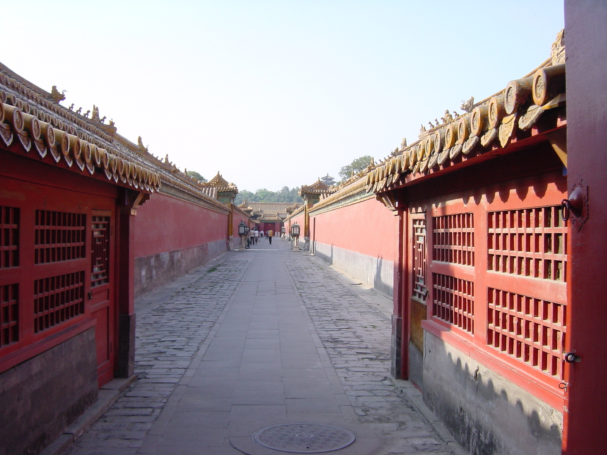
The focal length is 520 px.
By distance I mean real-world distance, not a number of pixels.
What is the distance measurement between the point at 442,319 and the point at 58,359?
3766 mm

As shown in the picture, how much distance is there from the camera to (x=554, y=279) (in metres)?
3.34

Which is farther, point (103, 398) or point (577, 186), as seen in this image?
point (103, 398)

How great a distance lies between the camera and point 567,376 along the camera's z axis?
2.79 meters

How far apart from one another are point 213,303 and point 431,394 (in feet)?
27.0

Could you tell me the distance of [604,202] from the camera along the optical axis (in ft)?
7.89

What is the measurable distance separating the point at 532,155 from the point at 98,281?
4.74m

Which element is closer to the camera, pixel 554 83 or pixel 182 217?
pixel 554 83

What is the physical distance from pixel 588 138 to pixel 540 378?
5.57 feet

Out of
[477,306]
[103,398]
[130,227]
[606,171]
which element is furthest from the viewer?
[130,227]

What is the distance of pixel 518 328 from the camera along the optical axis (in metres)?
3.82

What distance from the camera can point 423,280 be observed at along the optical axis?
619 centimetres

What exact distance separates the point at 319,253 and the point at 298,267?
6673 millimetres

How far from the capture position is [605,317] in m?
2.38

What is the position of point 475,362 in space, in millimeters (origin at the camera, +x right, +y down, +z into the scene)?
(1458, 1140, 4398)

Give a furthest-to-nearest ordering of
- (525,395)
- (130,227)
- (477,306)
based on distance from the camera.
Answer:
(130,227) → (477,306) → (525,395)

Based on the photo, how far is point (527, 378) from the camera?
139 inches

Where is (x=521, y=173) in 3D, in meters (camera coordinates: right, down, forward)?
(1.55, -0.38, 3.70)

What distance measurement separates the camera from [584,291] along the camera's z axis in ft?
8.41

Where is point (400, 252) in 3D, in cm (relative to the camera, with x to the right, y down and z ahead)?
(126, 32, 679)

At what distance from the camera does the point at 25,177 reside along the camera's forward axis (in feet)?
13.6

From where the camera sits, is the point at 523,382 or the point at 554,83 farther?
the point at 523,382

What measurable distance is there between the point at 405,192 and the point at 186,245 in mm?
14430
